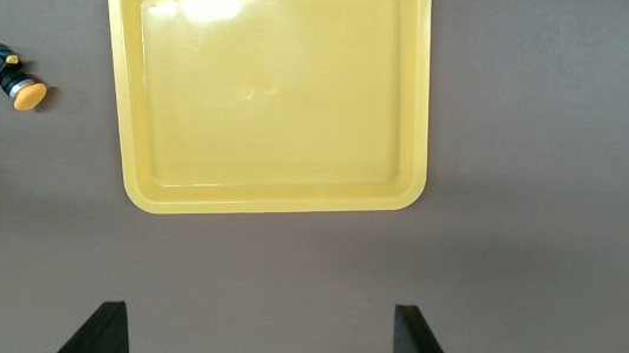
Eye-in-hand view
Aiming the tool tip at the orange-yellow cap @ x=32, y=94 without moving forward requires 27.2 cm left and 8.1 cm up.
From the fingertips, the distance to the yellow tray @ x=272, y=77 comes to 37.0 cm.
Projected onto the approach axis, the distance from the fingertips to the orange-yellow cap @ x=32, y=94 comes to 34.0 cm.
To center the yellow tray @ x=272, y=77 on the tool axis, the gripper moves 1.1 cm left and 9.9 cm up.
